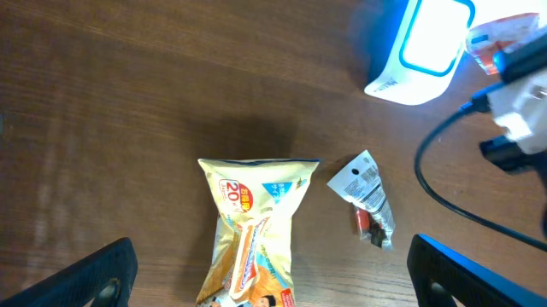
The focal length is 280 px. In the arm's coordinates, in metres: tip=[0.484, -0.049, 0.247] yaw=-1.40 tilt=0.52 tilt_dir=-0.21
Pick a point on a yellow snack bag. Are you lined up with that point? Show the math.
Yellow snack bag: at (259, 187)
Spot straight below the gripper: (234, 192)
Error right in the picture ≈ 0.025 m
Error up in the picture ≈ 0.005 m
Picture right, in the arm's axes = (cos(yaw), sin(yaw)) = (cos(-1.40), sin(-1.40)) = (0.170, -0.985)
Picture up, in the arm's axes = (-sin(yaw), cos(yaw)) = (0.985, 0.170)
Move = error right × picture right + error up × picture up = 0.025 × (0.170, -0.985) + 0.005 × (0.985, 0.170) = (0.009, -0.024) m
Target = tip + move = (0.484, -0.049) + (0.009, -0.024) = (0.493, -0.073) m
Distance to move = √(0.009² + (-0.024)²) = 0.026 m
Lined up (within 0.02 m)? 0.026 ≥ 0.02, so no
